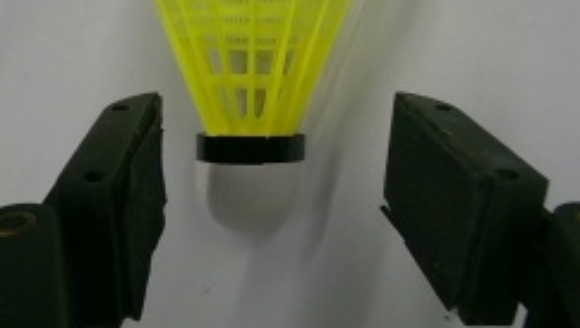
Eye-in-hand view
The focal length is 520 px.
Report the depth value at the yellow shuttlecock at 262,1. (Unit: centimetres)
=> I'd estimate 10.4 centimetres.
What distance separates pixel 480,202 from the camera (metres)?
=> Estimated at 0.079 metres.
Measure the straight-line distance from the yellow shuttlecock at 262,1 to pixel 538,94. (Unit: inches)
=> It's about 2.9 inches.
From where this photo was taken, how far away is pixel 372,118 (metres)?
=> I'd estimate 0.139 metres.
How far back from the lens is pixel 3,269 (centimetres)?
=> That's 6.0 centimetres.
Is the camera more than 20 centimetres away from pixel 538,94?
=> No
